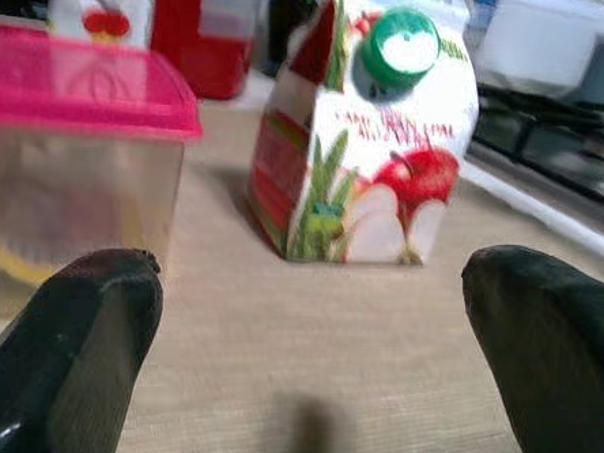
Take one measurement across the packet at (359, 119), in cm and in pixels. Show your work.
True size ≈ 8.1 cm
Endpoints: (273, 89), (462, 155)
Apparent size = √((462 - 273)² + (155 - 89)²) = 200 px
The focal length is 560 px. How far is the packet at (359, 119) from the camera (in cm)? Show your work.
Depth = focal length · true size / apparent size = 560 · 8.1 / 200 = 22.7 cm
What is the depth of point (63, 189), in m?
0.14
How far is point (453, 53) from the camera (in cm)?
21.7
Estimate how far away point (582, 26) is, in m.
0.53
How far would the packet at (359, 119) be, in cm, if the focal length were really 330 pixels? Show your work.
Depth = focal length · true size / apparent size = 330 · 8.1 / 200 = 13.4 cm
